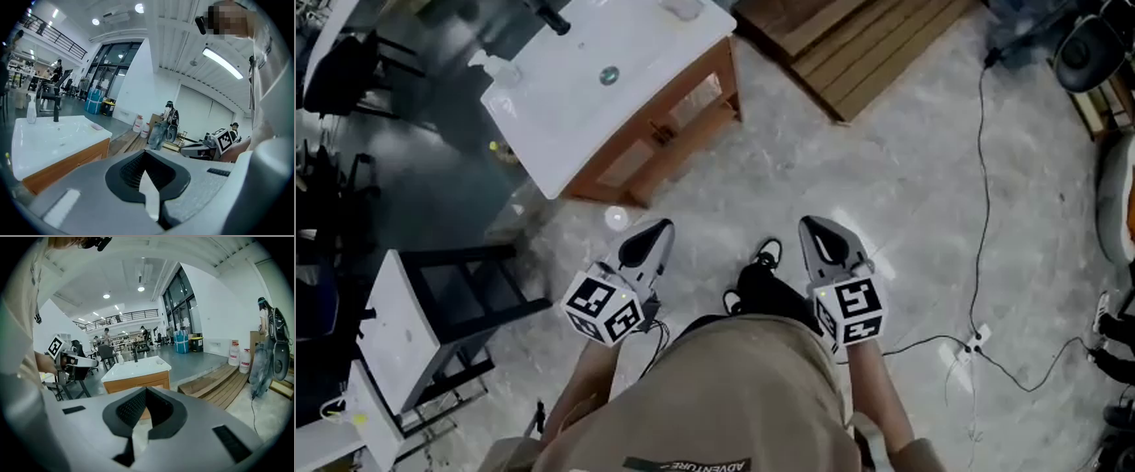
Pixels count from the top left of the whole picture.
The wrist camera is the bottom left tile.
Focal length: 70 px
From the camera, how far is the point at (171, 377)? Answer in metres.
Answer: 1.24 m
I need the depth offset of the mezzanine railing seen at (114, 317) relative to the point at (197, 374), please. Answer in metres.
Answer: 5.21 m
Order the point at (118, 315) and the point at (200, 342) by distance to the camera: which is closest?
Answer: The point at (200, 342)
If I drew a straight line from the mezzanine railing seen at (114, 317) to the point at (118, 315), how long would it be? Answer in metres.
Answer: 0.41 m
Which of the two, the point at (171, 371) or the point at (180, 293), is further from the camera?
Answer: The point at (180, 293)
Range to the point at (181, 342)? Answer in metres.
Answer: 2.52 m
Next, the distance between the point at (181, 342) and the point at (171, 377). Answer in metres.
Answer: 1.78 m
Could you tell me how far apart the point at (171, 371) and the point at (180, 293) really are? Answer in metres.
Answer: 4.74 m
